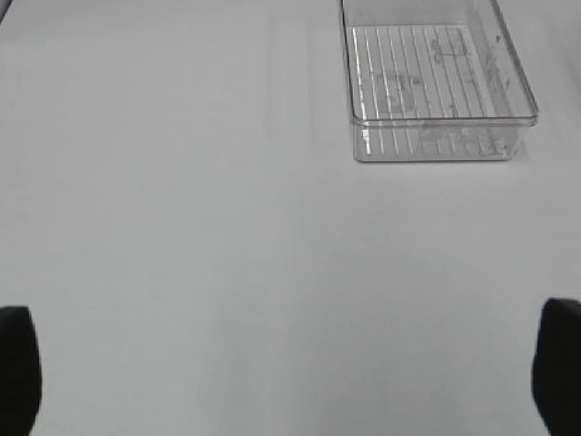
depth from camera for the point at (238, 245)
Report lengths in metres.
0.429 m
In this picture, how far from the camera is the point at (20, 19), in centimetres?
58.6 cm
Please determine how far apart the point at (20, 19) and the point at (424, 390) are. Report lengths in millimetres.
492 mm
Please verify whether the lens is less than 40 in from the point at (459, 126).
yes
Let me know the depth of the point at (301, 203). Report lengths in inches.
17.8 in
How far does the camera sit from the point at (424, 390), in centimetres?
36.7 cm
